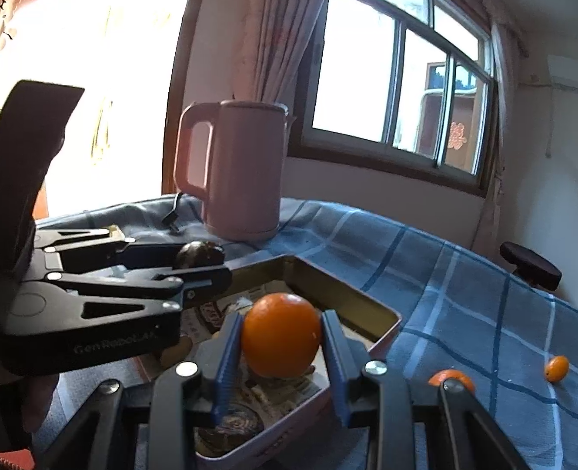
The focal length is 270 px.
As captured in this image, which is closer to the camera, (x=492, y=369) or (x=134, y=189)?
(x=492, y=369)

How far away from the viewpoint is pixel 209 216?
441 mm

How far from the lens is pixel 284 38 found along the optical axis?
2.804 ft

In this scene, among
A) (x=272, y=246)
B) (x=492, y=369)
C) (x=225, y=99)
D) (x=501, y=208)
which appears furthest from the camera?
(x=501, y=208)

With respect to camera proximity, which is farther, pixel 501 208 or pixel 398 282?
pixel 501 208

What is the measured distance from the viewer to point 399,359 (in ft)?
0.724

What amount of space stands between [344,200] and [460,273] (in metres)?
1.068

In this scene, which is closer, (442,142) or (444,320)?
(444,320)

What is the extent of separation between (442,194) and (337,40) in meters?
1.236

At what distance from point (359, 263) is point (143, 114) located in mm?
1227

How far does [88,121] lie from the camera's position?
1.160 m

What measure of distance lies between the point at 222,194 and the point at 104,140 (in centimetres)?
131.1

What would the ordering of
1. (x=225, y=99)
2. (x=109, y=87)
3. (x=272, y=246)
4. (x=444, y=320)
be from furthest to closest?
(x=109, y=87) → (x=225, y=99) → (x=272, y=246) → (x=444, y=320)

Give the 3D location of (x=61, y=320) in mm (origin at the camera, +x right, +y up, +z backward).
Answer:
(-77, -28, -62)

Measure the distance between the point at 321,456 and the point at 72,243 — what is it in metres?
0.208

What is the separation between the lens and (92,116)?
3.831ft

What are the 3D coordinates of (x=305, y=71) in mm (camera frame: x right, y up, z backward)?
(84, 753, -1055)

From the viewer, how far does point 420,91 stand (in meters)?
1.422

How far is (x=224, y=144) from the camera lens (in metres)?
0.397

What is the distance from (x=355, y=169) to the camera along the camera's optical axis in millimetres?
1339

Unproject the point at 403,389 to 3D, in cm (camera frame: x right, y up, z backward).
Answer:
(3.4, -4.4, -6.3)

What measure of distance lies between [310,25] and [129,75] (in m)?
0.967

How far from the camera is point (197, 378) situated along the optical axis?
7.0cm
